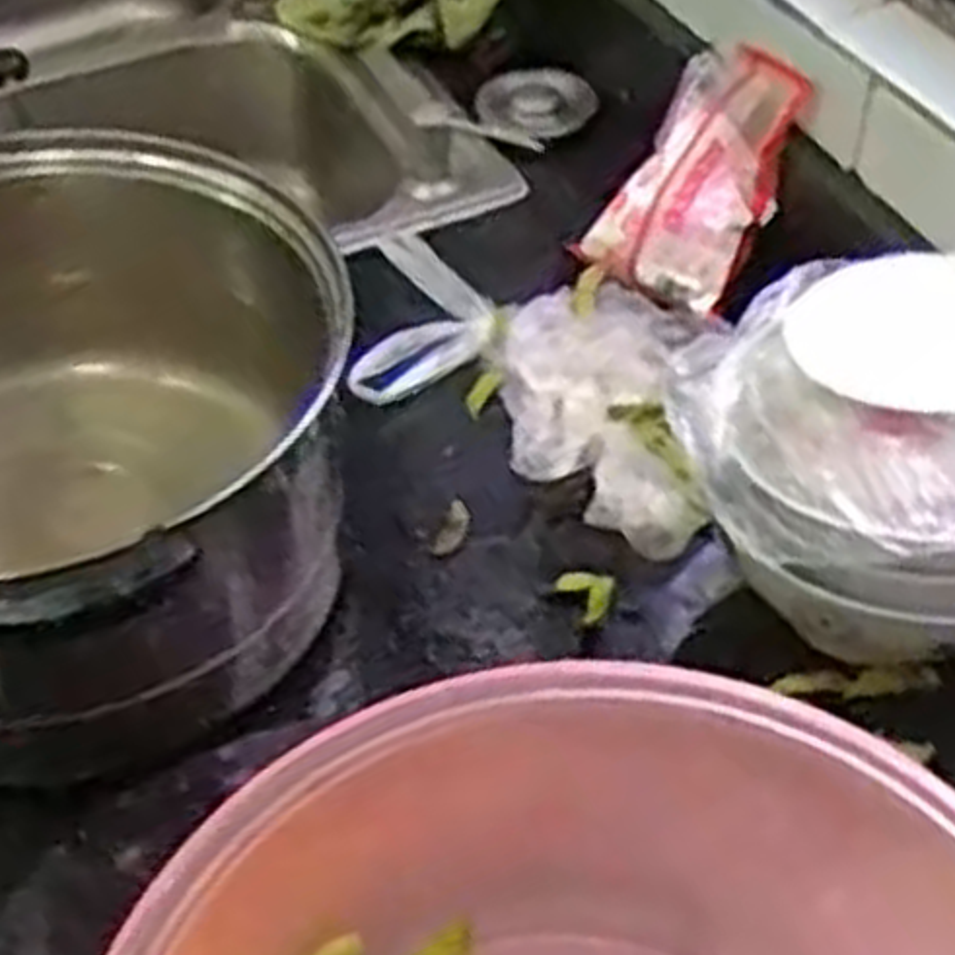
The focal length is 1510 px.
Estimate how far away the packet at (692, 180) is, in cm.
93.1
